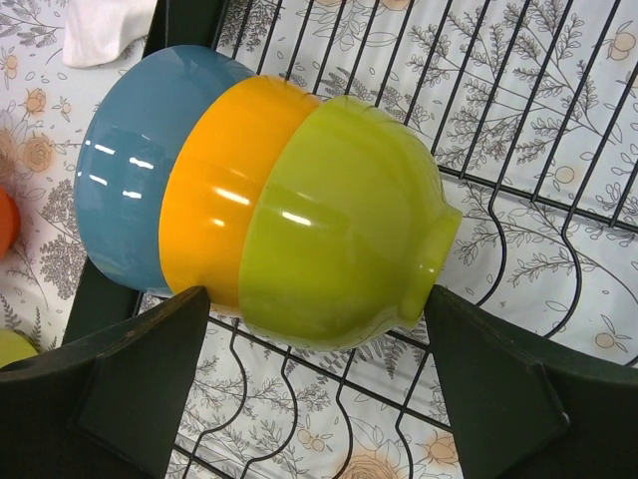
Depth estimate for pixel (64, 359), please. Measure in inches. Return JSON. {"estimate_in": 3.1}
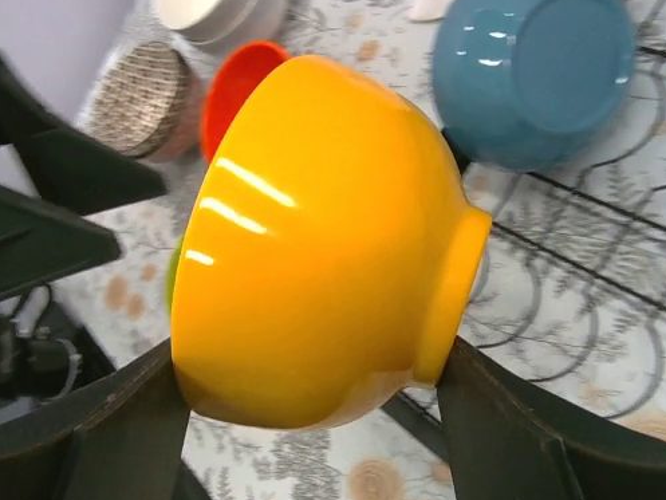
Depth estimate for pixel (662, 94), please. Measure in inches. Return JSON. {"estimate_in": 12.6}
